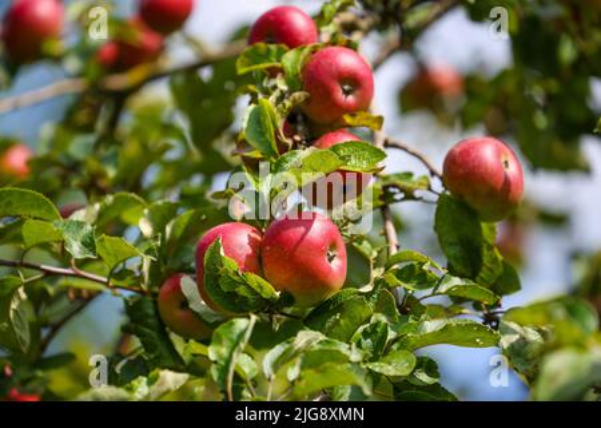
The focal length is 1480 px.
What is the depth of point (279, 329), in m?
1.23
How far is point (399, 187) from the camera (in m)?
1.35
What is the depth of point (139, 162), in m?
1.65
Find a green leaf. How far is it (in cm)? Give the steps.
Location: (449, 335)
Edge pixels: (398, 340), (497, 333)
Size in pixels = √((497 - 398)² + (340 - 333)²) = 99 px
True size ≈ 7.8 cm
Depth = focal length × true size / size in pixels = 1480 × 7.8 / 99 = 116.6 cm
